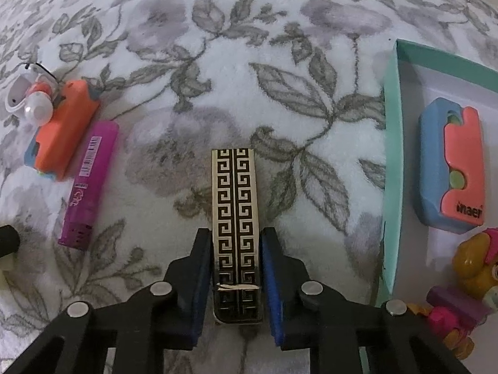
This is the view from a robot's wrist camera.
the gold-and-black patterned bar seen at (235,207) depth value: 0.120 m.
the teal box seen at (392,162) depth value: 0.117 m.
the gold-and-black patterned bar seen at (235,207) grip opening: 0.020 m.
